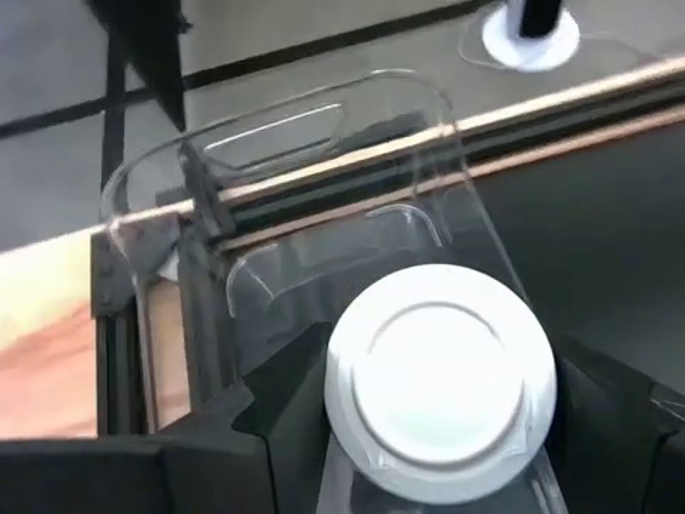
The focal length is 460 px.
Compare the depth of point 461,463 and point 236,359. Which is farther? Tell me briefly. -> Point 236,359.
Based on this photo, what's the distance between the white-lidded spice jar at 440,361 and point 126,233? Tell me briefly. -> Looks like 29.5 cm.
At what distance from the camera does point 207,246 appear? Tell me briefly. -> It's about 31.7 cm away.
